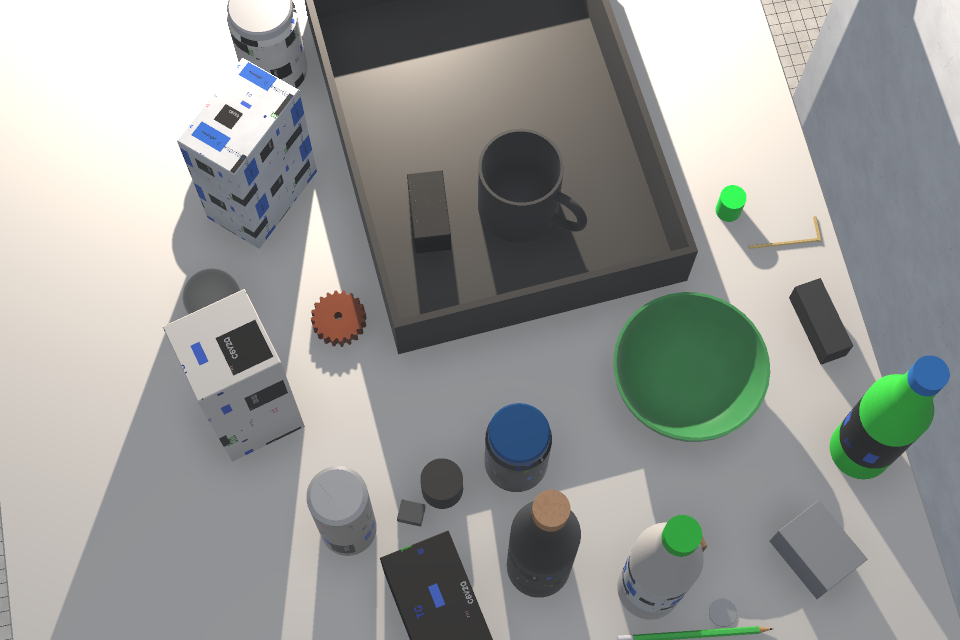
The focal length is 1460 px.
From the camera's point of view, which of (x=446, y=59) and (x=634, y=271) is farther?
(x=446, y=59)

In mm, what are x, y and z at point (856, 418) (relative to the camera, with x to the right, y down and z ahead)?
(338, 88, 1311)

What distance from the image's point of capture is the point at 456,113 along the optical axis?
5.026ft

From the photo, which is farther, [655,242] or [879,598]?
[655,242]

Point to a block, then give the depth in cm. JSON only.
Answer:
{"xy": [817, 549], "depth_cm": 132.8}

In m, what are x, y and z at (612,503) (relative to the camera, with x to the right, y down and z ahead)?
(0.126, 0.175, 1.388)

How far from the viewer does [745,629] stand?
134.1 cm

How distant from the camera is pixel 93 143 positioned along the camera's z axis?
1.520 metres

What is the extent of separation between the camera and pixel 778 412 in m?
1.421

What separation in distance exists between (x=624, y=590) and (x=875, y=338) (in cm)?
122.4

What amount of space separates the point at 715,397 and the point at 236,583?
491 millimetres

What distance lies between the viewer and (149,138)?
59.94 inches

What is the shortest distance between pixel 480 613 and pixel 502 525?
123 millimetres

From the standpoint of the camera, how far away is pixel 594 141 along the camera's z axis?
1.521m

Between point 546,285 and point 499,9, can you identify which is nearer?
point 546,285

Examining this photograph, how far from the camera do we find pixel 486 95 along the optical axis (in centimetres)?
154.0

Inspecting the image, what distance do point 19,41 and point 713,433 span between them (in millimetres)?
841

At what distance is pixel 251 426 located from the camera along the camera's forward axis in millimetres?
1338
